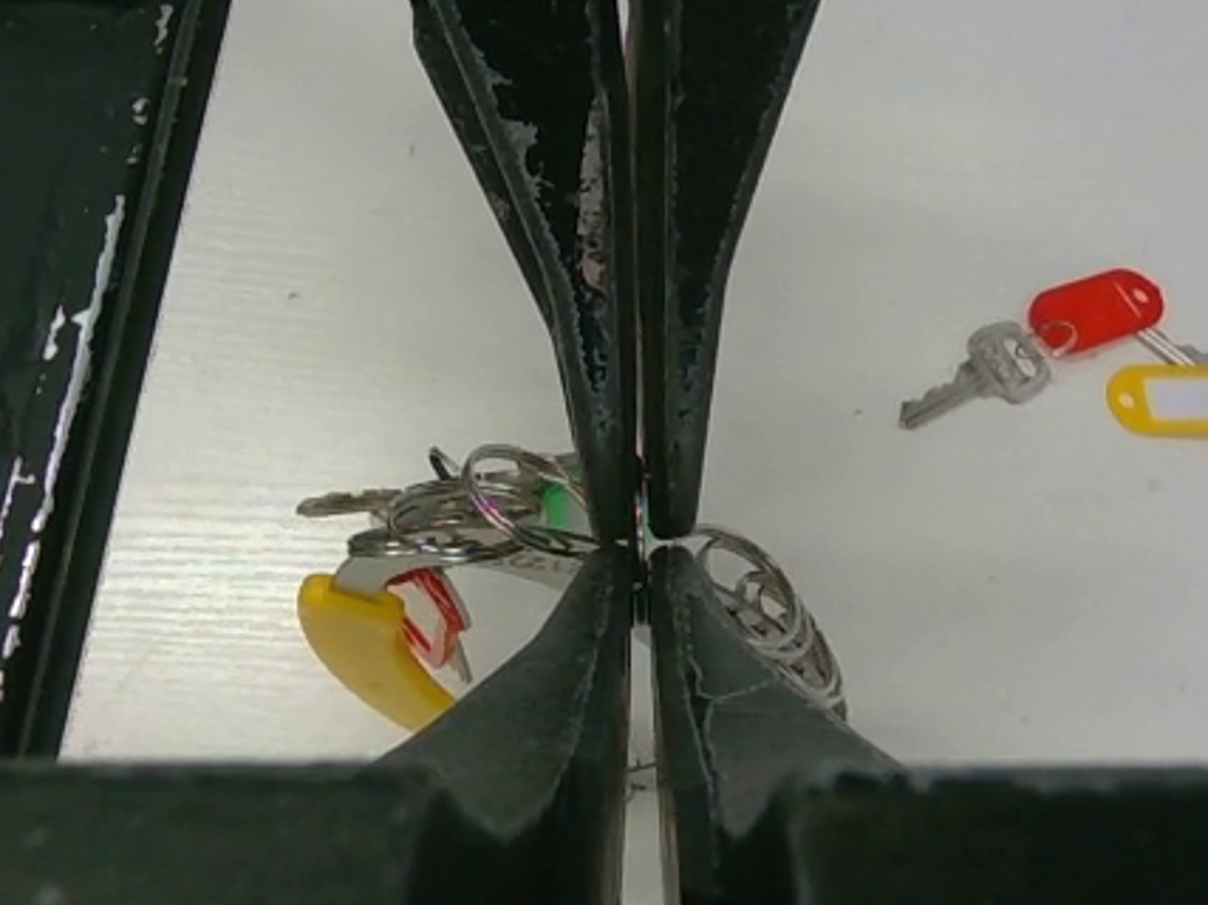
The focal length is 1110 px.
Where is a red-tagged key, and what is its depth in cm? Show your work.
Pixel: (1104, 309)
Opposite edges: (1084, 277), (1107, 344)
Size in the image = √((1107 − 1084)² + (344 − 277)²) = 71 px
Physical size ≈ 2.2 cm
Depth = focal length × physical size / size in the image = 1110 × 2.2 / 71 = 34.4 cm
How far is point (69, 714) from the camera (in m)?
0.248
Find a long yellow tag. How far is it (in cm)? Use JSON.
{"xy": [1155, 397], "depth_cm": 32.9}
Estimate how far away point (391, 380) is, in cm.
29.3
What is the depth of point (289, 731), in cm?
25.4
